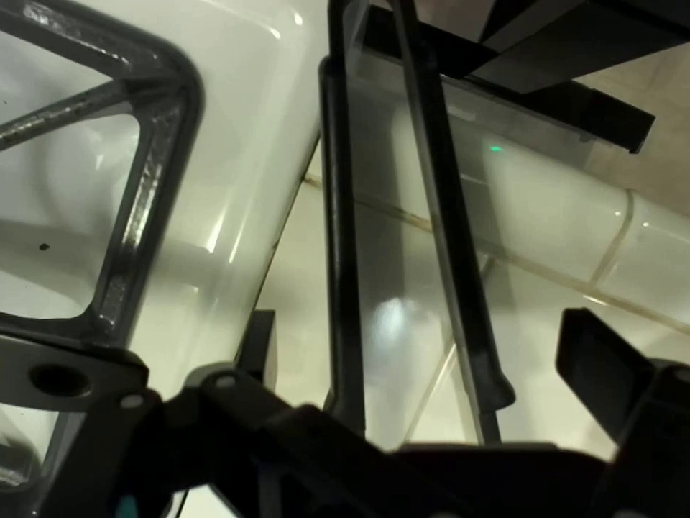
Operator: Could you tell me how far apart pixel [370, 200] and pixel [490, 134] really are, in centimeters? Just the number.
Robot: 5.3
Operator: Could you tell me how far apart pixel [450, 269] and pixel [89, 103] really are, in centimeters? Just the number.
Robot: 13.5
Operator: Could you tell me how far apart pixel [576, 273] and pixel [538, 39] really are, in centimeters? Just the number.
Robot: 50.2
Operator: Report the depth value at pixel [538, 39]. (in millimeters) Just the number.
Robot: 624
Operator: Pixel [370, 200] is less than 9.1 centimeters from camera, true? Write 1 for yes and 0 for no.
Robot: 0
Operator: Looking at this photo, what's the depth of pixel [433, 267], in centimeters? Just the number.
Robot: 21.3
